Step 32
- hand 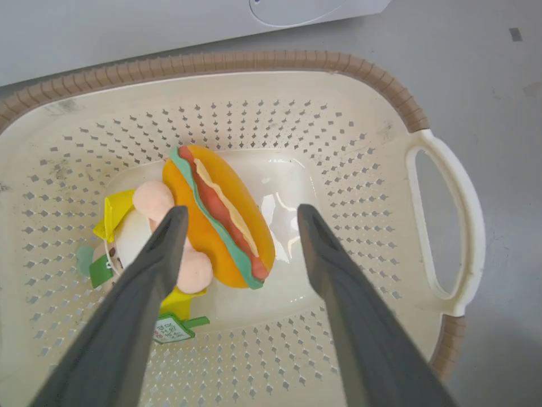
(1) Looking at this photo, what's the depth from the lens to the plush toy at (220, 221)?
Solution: The depth is 0.228 metres.
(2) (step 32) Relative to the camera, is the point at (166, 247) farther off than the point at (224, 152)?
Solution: no
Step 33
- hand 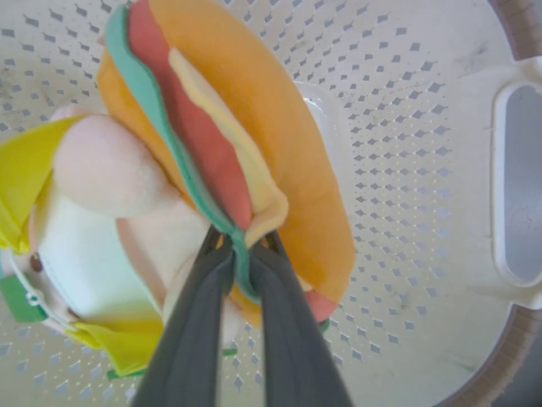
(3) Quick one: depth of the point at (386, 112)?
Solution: 0.216 metres from the camera.
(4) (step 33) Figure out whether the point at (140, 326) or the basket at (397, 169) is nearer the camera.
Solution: The point at (140, 326), by the look of it.
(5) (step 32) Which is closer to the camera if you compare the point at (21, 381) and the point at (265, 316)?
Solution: Closer: the point at (21, 381)
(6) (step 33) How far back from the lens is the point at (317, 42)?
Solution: The point at (317, 42) sits about 0.187 metres away.
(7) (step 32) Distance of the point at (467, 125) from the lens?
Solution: Its depth is about 0.365 metres.
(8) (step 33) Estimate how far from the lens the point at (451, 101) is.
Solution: Around 0.167 metres.
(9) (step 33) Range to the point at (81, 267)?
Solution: Somewhere near 0.104 metres.
